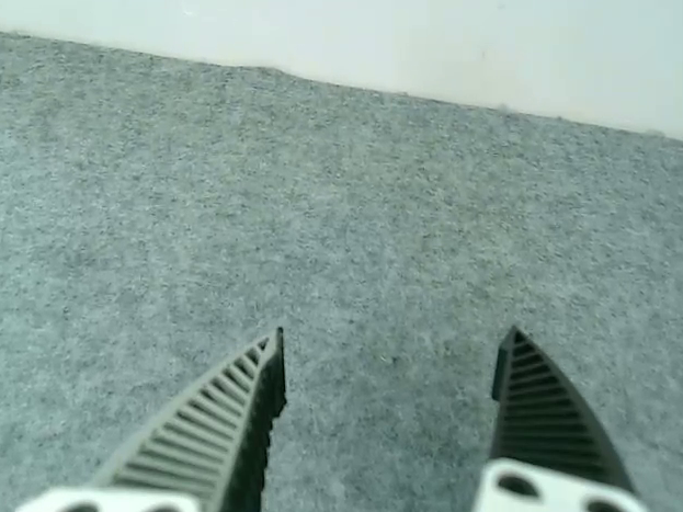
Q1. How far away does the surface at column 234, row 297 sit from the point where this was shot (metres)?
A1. Looks like 0.270 metres.

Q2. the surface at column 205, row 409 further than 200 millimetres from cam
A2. no

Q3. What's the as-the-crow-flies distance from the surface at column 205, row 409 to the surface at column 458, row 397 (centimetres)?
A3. roughly 18.4 centimetres

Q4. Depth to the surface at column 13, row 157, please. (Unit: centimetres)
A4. That's 30.9 centimetres.

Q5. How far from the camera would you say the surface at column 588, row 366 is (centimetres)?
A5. Approximately 26.9 centimetres.

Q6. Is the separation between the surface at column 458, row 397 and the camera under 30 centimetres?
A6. yes

